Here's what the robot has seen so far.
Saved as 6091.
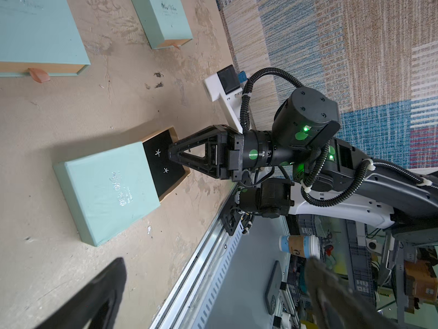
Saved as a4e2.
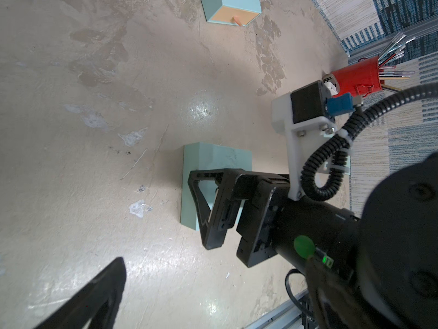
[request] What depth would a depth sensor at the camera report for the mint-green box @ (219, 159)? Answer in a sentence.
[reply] It's about 21.8cm away.
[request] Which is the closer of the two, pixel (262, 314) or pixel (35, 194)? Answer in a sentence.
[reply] Pixel (35, 194) is closest.
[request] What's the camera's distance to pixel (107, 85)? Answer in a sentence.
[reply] It's roughly 17.4cm from the lens.
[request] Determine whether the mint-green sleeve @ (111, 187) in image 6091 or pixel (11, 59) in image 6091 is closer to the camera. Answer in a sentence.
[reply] I'd say pixel (11, 59) in image 6091.
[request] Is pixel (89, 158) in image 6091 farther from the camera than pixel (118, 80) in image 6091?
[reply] No
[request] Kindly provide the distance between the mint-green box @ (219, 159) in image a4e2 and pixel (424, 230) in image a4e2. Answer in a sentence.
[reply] It's about 17.1cm.
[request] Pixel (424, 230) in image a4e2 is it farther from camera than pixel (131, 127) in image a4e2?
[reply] No
